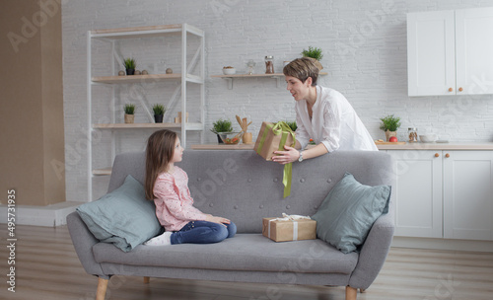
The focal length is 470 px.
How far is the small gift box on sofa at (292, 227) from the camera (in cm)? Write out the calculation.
Edges: (262, 227), (316, 227)
Physical size ~ 30.4 cm
Apparent size = 316 - 262 = 54 px
Distance from the camera = focal length * physical size / apparent size = 470 * 30.4 / 54 = 264.6 cm
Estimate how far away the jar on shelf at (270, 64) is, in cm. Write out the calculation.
Edges: (269, 55), (269, 74)
Physical size ~ 20.4 cm
Apparent size = 74 - 55 = 19 px
Distance from the camera = focal length * physical size / apparent size = 470 * 20.4 / 19 = 504.6 cm
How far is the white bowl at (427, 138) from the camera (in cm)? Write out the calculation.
Edges: (419, 138), (437, 138)
Physical size ~ 17.8 cm
Apparent size = 437 - 419 = 18 px
Distance from the camera = focal length * physical size / apparent size = 470 * 17.8 / 18 = 464.8 cm
